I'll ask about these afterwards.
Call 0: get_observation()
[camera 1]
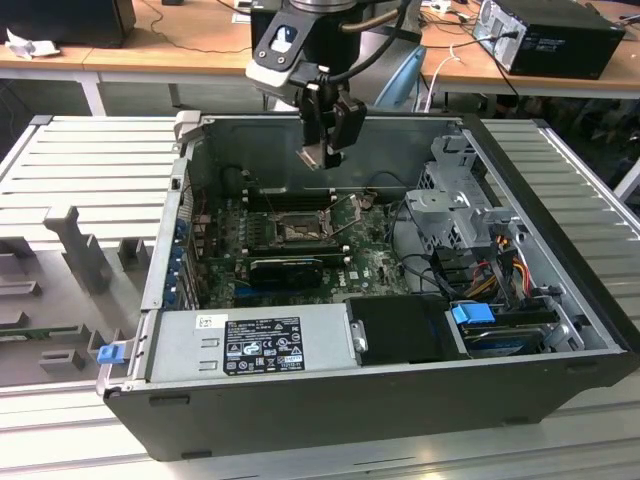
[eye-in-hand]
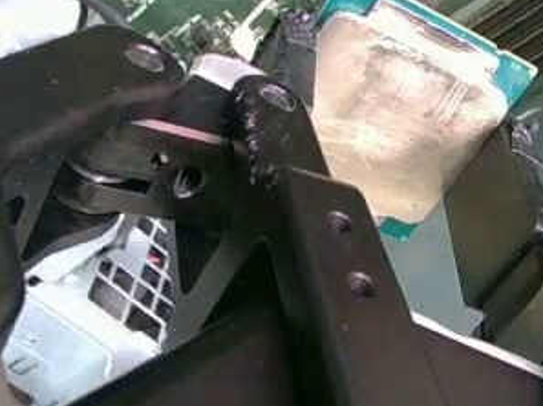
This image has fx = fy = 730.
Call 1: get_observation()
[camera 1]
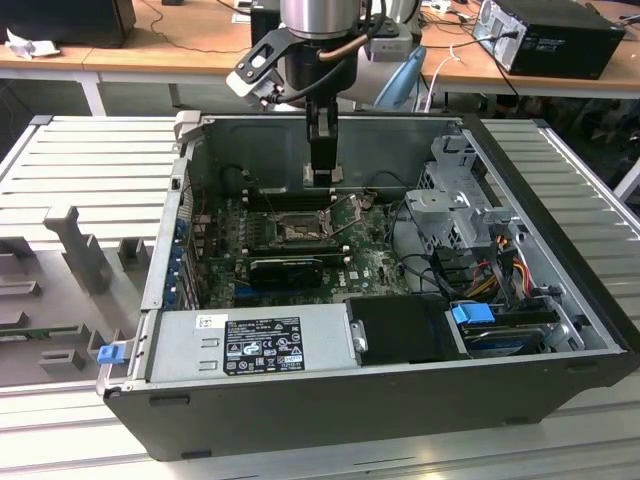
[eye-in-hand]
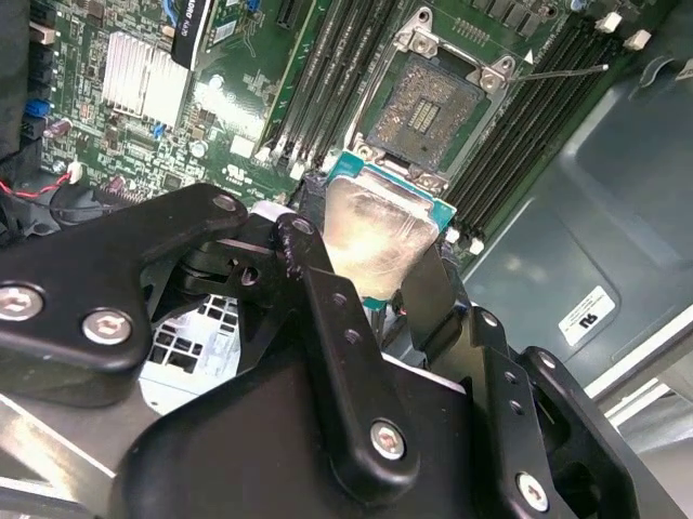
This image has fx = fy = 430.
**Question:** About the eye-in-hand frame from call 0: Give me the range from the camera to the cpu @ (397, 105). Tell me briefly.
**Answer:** Approximately 143 mm.

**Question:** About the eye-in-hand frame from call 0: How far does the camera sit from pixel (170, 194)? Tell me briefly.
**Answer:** Approximately 109 mm.

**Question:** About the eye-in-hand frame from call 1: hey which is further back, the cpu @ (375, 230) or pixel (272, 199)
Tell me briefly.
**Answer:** Pixel (272, 199) is more distant.

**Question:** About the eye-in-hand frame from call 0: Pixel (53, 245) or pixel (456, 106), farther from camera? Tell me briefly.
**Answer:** Pixel (456, 106), it's more distant.

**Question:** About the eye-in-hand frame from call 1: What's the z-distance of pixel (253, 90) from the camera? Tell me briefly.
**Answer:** I'd say 257 mm.

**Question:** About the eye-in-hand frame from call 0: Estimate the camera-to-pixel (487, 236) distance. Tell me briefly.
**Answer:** Approximately 135 mm.

